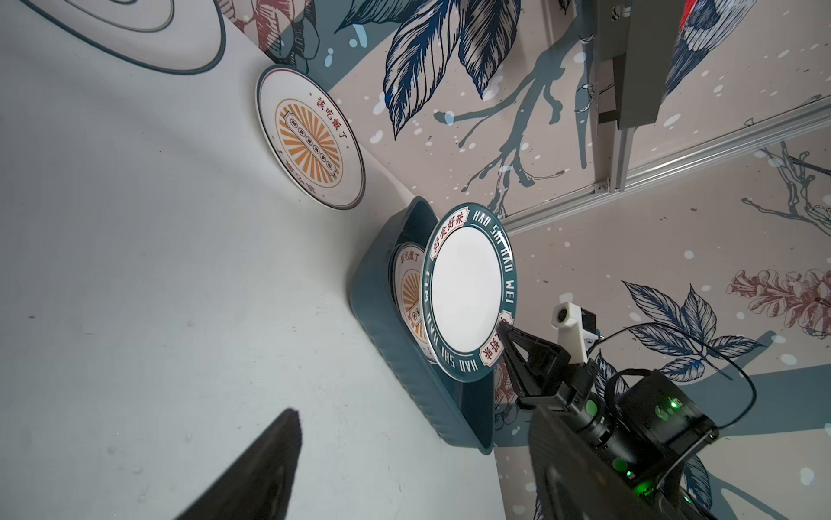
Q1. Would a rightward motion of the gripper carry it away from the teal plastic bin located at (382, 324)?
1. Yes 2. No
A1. 1

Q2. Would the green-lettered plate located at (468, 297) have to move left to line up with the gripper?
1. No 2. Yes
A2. 2

